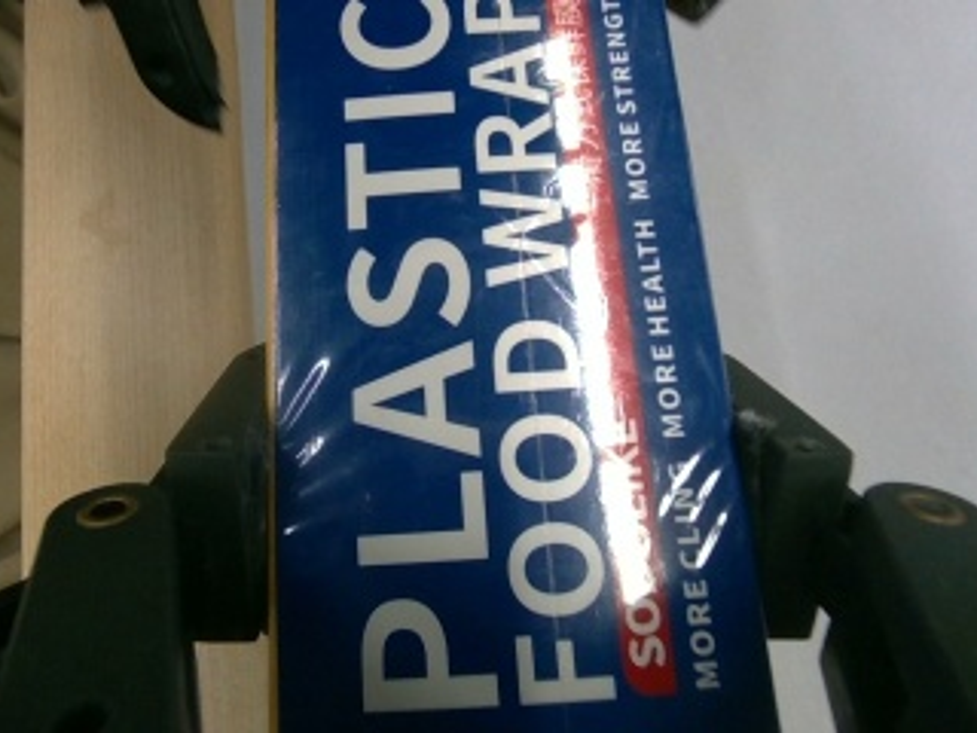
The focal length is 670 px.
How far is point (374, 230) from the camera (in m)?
0.071
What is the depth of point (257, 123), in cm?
19.8
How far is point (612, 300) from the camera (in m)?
0.070
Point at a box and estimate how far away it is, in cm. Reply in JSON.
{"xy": [480, 380], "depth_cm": 6.9}
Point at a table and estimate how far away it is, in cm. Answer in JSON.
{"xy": [132, 230], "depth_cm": 20.2}
